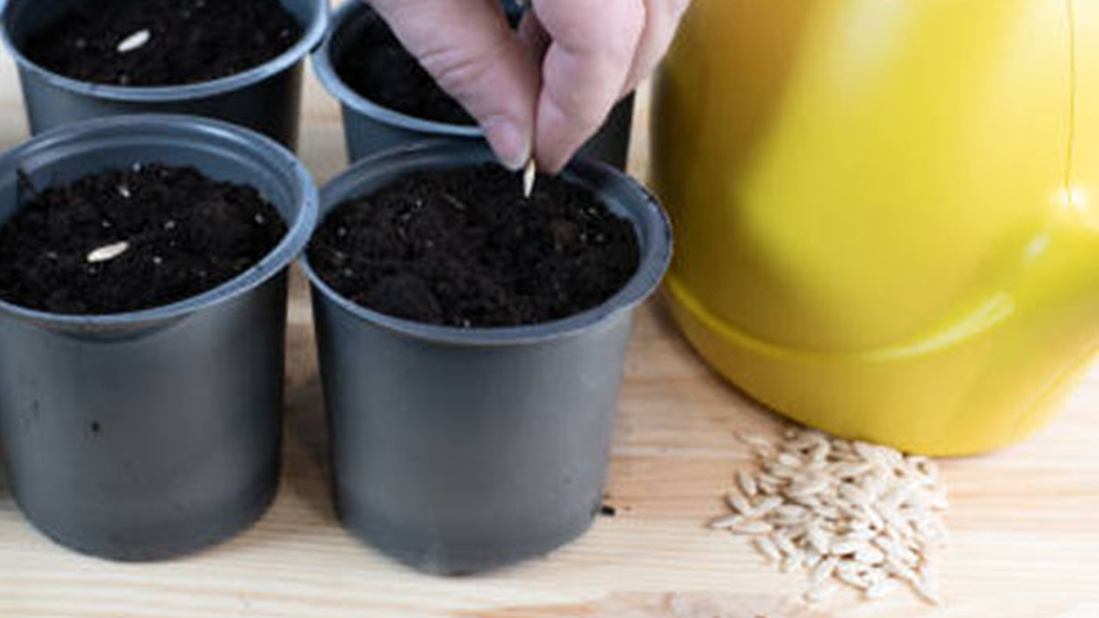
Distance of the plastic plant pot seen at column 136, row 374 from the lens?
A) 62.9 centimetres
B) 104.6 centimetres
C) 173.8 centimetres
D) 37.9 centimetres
A)
